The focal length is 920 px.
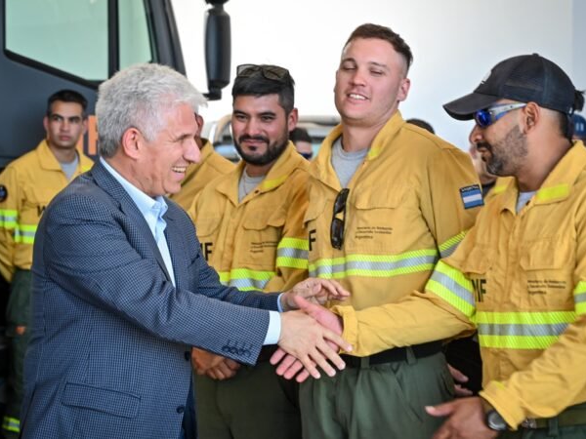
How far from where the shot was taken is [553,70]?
2605 mm

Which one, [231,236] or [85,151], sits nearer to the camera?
[231,236]

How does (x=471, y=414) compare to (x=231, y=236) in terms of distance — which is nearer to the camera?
(x=471, y=414)

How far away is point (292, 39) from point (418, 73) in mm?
1551

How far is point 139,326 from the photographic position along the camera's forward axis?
98.9 inches

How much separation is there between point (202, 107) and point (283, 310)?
71cm

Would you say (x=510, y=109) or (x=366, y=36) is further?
(x=366, y=36)

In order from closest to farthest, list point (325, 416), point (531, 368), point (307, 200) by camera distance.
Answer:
point (531, 368)
point (325, 416)
point (307, 200)

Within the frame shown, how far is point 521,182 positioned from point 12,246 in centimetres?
324

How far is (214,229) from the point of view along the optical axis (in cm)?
381

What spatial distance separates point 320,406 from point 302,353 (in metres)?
0.35

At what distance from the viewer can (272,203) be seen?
366cm

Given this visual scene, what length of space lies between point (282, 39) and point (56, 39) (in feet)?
19.0

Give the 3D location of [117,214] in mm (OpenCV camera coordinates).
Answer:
(-478, -15, 2531)

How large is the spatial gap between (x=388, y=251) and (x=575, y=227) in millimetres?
706

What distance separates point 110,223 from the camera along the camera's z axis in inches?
98.4

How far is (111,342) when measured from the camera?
2.50 m

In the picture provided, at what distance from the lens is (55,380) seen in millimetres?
2480

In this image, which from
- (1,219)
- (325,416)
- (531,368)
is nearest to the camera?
(531,368)

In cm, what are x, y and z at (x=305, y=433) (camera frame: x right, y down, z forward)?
(4, 72, 307)

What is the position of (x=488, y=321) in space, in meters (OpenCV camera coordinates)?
(0.55, 0.29, 2.58)

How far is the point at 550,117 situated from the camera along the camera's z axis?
2.59 meters

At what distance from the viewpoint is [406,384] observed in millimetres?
2876
